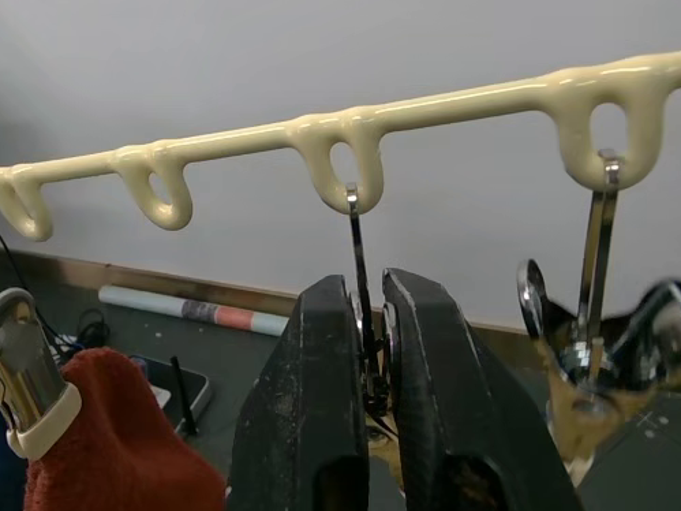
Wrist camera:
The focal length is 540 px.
Report the depth value at the spot at (305,148). Give it in millimetres. Leave out the unit.
109
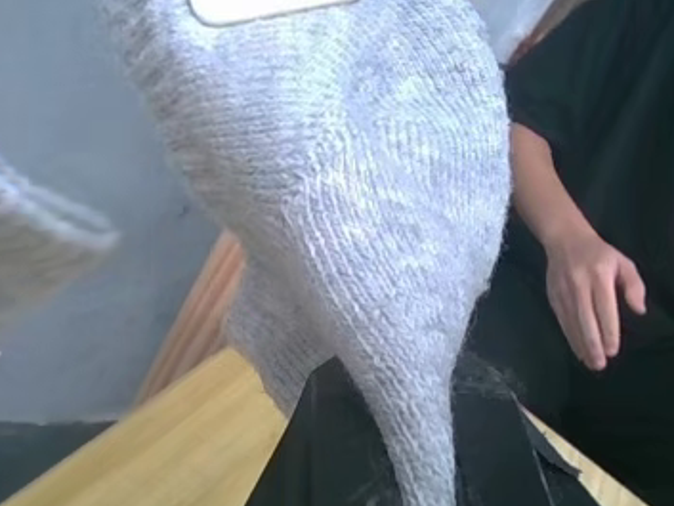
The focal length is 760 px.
Report the depth value at the light grey sock at (354,210). Give it in millimetres. Leave out the unit.
77
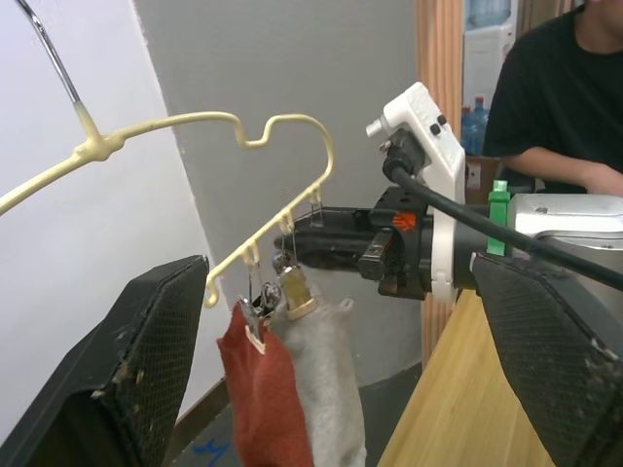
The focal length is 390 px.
Report the depth value at the spot at (449,68). Give it in millimetres. Leave out the unit.
382
